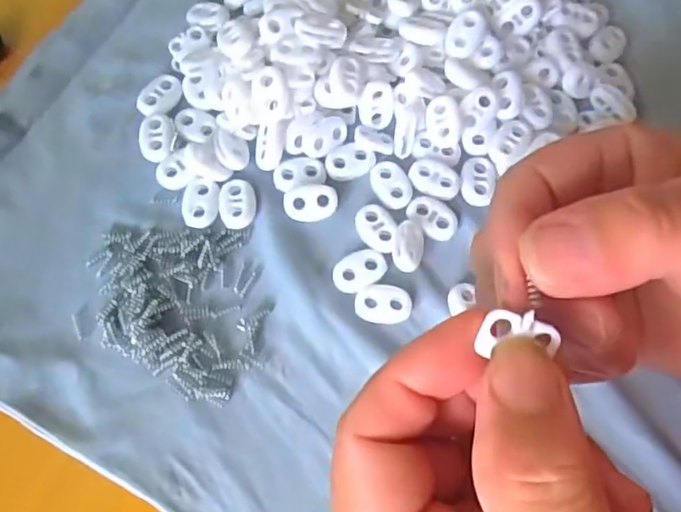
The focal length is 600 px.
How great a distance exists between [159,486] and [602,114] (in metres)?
0.241

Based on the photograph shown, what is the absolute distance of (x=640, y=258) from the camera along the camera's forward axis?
5.34 inches

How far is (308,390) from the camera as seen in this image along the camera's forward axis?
0.761 feet

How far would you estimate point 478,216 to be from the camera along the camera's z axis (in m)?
0.256

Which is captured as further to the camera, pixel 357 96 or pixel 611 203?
pixel 357 96

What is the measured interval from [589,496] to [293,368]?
0.140m

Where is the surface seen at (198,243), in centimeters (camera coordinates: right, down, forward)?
(-5.9, -0.5, 24.9)

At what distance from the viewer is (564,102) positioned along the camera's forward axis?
272mm

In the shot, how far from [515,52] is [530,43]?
0.038 ft

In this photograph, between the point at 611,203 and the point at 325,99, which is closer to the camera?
the point at 611,203

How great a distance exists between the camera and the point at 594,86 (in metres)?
0.274

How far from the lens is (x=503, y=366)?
132 millimetres

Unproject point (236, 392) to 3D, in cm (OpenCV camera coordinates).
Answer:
(-4.0, 5.2, 23.1)

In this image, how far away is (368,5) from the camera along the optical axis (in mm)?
276

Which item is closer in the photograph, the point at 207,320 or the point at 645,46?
the point at 207,320

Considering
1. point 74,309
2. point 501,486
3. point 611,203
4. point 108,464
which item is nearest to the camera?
point 501,486

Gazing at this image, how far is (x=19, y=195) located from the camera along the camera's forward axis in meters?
0.256

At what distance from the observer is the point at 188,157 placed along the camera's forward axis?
25.5 cm

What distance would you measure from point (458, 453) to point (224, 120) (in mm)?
171

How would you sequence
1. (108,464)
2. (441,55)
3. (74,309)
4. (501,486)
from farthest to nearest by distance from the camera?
(441,55) → (74,309) → (108,464) → (501,486)

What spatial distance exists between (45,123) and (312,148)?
121 mm

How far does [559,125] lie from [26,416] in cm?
24.8

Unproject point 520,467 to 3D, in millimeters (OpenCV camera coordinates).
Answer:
(35, 41, 115)
